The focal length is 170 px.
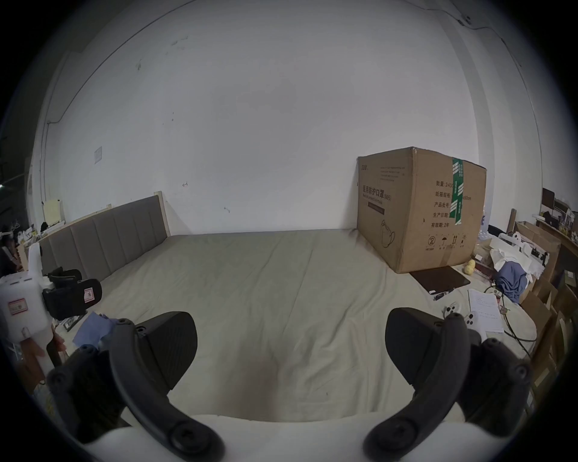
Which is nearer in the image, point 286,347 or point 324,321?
point 286,347

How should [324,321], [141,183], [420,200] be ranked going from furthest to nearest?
[141,183]
[420,200]
[324,321]

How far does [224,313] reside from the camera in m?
0.458

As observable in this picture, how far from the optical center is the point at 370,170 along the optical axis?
0.856 metres

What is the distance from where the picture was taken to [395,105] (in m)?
0.829

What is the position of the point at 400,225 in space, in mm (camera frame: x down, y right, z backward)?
(-22, 441, -588)

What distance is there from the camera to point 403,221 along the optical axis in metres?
0.559

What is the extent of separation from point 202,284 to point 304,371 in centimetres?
49.6

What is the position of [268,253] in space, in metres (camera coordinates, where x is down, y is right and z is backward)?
(0.112, -0.102, -0.850)

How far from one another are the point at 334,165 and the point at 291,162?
11.10 inches

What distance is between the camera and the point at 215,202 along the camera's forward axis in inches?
45.72

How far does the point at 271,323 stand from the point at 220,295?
0.221m

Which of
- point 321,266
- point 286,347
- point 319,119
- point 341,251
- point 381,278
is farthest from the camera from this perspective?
point 319,119

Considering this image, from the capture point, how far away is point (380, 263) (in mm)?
692

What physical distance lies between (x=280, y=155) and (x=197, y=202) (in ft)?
2.316

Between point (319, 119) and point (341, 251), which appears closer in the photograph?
point (341, 251)

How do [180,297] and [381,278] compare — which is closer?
[180,297]

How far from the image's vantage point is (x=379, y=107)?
2.810 feet

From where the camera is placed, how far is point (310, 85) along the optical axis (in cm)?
85.1

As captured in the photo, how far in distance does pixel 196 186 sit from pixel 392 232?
4.159ft

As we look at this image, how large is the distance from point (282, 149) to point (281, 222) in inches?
19.39

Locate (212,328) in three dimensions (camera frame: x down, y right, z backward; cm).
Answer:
(27.1, -21.3, -39.8)

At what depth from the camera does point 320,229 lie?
1.169 metres
